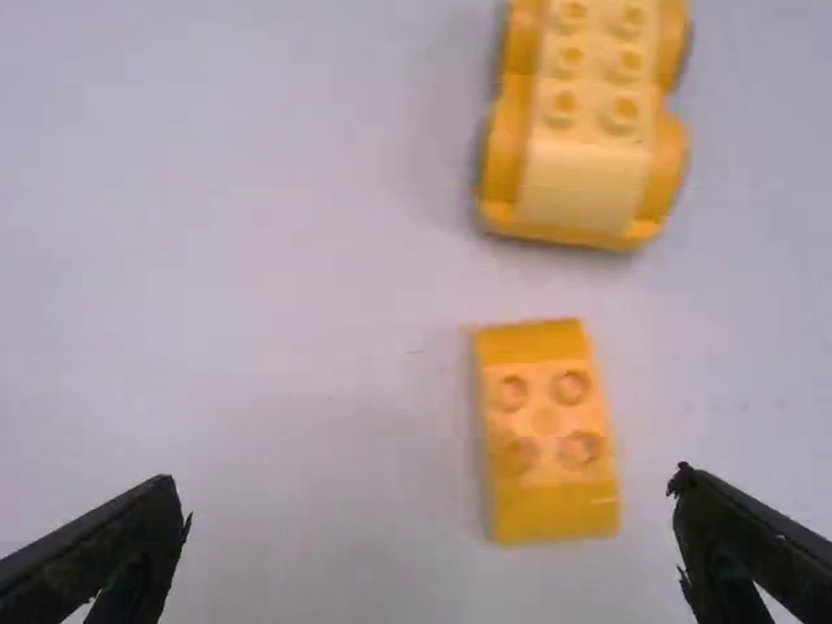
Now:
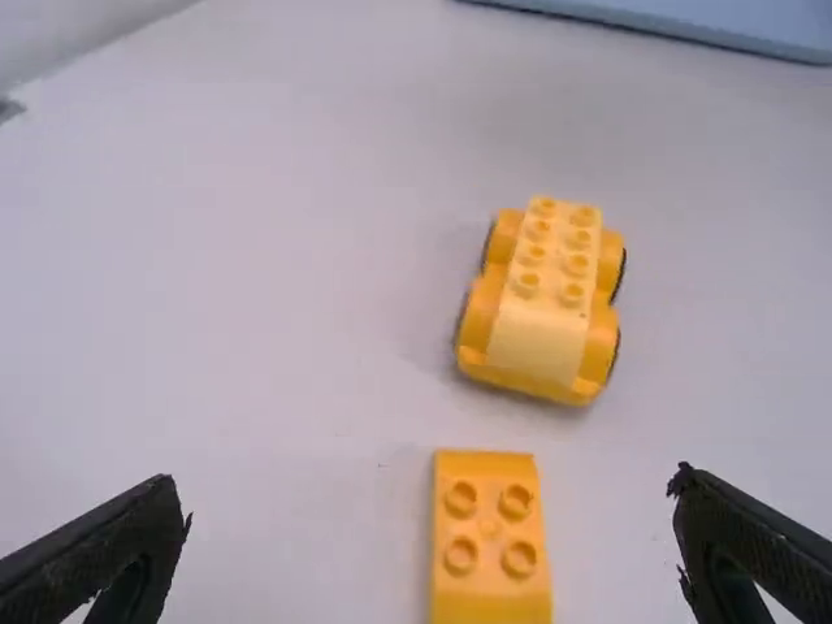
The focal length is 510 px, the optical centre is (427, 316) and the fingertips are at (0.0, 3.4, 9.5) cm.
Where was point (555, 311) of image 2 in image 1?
[602, 142]
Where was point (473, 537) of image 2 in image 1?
[527, 432]
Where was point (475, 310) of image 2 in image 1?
[496, 151]
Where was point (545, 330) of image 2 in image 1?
[590, 173]
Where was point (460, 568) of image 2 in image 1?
[517, 466]
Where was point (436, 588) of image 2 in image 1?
[492, 488]
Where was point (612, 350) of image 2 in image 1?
[678, 177]
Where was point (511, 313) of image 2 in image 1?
[545, 156]
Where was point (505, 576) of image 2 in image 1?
[566, 468]
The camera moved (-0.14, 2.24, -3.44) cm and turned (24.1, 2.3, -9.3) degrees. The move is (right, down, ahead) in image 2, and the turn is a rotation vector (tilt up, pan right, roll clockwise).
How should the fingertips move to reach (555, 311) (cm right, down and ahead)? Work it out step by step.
In image 1: (602, 142)
Lens distortion: small
With the camera's turn undone = (602, 142) rotated by (-24.1, -2.3, 9.3) degrees = (580, 390)
Shift in y = 390 - 311 = 79 px
Pixels from centre = 390 - 316 = 74 px
Depth = (focal length · move down - pixels from centre · move ahead) / shift = (510 · 2.24 - 74 · (-3.44)) / 79 = (1142.4 - (-254.56)) / 79 = 1396.96 / 79 = 17.7 cm
Right of the camera = (x - centre x) · depth / focal length = (555 - 427) · 17.7 / 510 = 4.4 cm
Down from the camera = (y - centre y) · depth / focal length = (311 - 316) · 17.7 / 510 = -0.2 cm
Offset = (right, down, depth) - fingertips = (4.4, -0.2, 17.7) - (0.0, 3.4, 9.5) = (4.4, -3.6, 8.2) cm
Between the fingers? no
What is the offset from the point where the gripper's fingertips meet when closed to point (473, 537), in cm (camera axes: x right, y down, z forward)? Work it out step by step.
In image 1: (527, 432)
Lens distortion: small
With the camera's turn undone = (527, 432) rotated by (-24.1, -2.3, 9.3) degrees = (481, 714)
Shift in y = 714 - 537 = 177 px
Pixels from centre = 714 - 316 = 398 px
Depth = (focal length · move down - pixels from centre · move ahead) / shift = (510 · 2.24 - 398 · (-3.44)) / 177 = (1142.4 - (-1369.12)) / 177 = 2511.52 / 177 = 14.2 cm
Right of the camera = (x - centre x) · depth / focal length = (473 - 427) · 14.2 / 510 = 1.3 cm
Down from the camera = (y - centre y) · depth / focal length = (537 - 316) · 14.2 / 510 = 6.2 cm
Offset = (right, down, depth) - fingertips = (1.3, 6.2, 14.2) - (0.0, 3.4, 9.5) = (1.3, 2.8, 4.7) cm
Between the fingers? no
